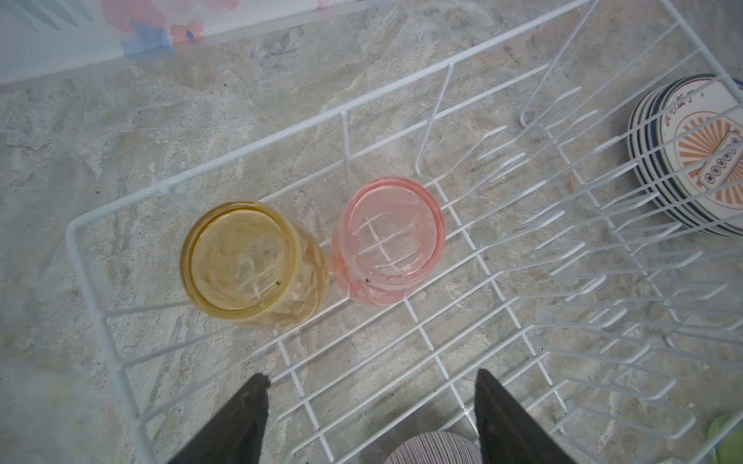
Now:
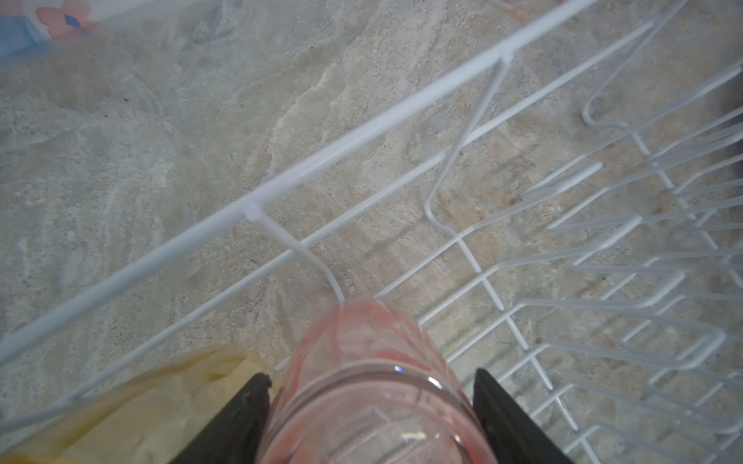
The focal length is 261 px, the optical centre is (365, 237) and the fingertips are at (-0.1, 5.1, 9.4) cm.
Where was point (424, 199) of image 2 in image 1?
[414, 161]
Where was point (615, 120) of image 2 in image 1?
[537, 123]
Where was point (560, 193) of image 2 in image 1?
[504, 167]
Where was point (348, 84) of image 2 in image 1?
[369, 88]
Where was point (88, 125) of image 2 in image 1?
[199, 98]
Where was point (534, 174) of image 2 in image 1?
[487, 154]
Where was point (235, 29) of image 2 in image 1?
[298, 49]
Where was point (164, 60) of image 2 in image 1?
[251, 63]
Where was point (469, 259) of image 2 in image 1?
[441, 193]
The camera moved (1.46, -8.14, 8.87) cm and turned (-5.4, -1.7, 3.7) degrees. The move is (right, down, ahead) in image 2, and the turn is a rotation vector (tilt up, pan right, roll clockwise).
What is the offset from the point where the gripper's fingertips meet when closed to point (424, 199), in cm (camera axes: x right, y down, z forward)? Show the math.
In image 1: (414, 161)
Lens distortion: small
Corrected for the turn = (414, 161) rotated by (5.4, 1.7, -3.7) degrees = (418, 130)
Shift in y = 130 - 199 = -69 px
Pixels from centre = 130 - 237 = -107 px
Depth = (focal length × move down - pixels from centre × move ahead) / shift = (261 × (-8.14) - (-107) × 8.87) / (-69) = (-2124.54 - (-949.09)) / (-69) = -1175.45 / (-69) = 17.0 cm
Right of the camera ≈ 3.8 cm
Down from the camera ≈ -2.3 cm
Offset = (right, down, depth) - fingertips = (3.8, -2.3, 17.0) - (-0.1, 5.1, 9.4) = (3.9, -7.4, 7.6) cm
If I closed now, would that point be between the fingertips? no
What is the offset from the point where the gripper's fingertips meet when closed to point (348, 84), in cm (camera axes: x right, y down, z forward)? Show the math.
In image 1: (369, 88)
Lens distortion: small, but non-square pixels can throw off triangulation
Depth by eye ≈ 19.7 cm
Right of the camera ≈ -1.3 cm
Down from the camera ≈ -10.8 cm
Offset = (right, down, depth) - fingertips = (-1.3, -10.8, 19.7) - (-0.1, 5.1, 9.4) = (-1.2, -15.9, 10.3) cm
If I closed now, would that point be between the fingertips? no
